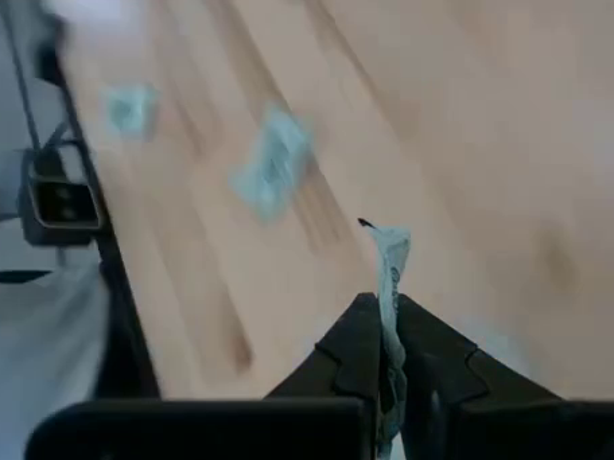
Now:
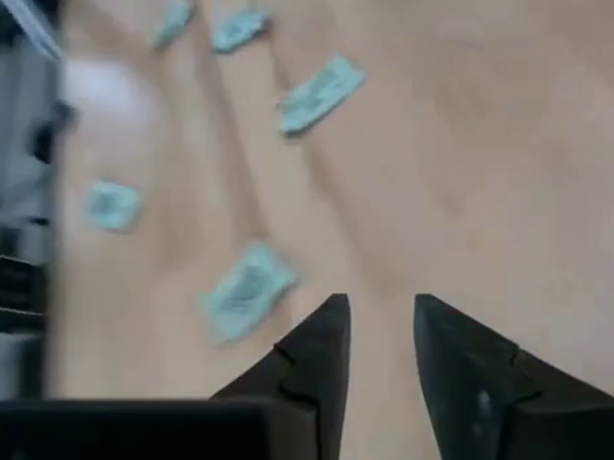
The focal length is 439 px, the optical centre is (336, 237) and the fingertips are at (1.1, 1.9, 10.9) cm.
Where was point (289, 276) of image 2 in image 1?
[313, 135]
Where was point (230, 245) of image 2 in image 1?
[250, 118]
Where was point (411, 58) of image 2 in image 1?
out of view
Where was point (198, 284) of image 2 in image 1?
[228, 164]
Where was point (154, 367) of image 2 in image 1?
[209, 257]
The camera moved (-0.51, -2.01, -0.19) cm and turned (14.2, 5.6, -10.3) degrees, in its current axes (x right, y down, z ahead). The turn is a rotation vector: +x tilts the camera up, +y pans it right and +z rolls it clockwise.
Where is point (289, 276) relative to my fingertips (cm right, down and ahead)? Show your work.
In image 1: (313, 135)
Lens distortion: small
With the camera's turn undone = (313, 135) rotated by (-14.2, -5.6, 10.3) degrees = (280, 238)
Parallax in y = 238 - 276 = -38 px
Pixels from centre = 238 - 237 = 1 px
Depth = (focal length * move down - pixels from centre * move ahead) / parallax = (439 * (-2.01) - 1 * (-0.19)) / (-38) = (-882.39 - (-0.19)) / (-38) = -882.2 / (-38) = 23.2 cm
Right of the camera = (x - centre x) * depth / focal length = (289 - 336) * 23.2 / 439 = -2.5 cm
Down from the camera = (y - centre y) * depth / focal length = (276 - 237) * 23.2 / 439 = 2.1 cm
From the fingertips = (right, down, depth) - fingertips = (-2.5, 2.1, 23.2) - (1.1, 1.9, 10.9) = (-3.6, 0.2, 12.3) cm
Between the fingers? no
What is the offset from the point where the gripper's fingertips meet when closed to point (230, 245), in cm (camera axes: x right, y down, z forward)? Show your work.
In image 1: (250, 118)
Lens distortion: small
With the camera's turn undone = (250, 118) rotated by (-14.2, -5.6, 10.3) degrees = (222, 211)
Parallax in y = 211 - 245 = -34 px
Pixels from centre = 211 - 237 = -26 px
Depth = (focal length * move down - pixels from centre * move ahead) / parallax = (439 * (-2.01) - (-26) * (-0.19)) / (-34) = (-882.39 - 4.94) / (-34) = -887.33 / (-34) = 26.1 cm
Right of the camera = (x - centre x) * depth / focal length = (230 - 336) * 26.1 / 439 = -6.3 cm
Down from the camera = (y - centre y) * depth / focal length = (245 - 237) * 26.1 / 439 = 0.5 cm
From the fingertips = (right, down, depth) - fingertips = (-6.3, 0.5, 26.1) - (1.1, 1.9, 10.9) = (-7.4, -1.4, 15.2) cm
Between the fingers? no
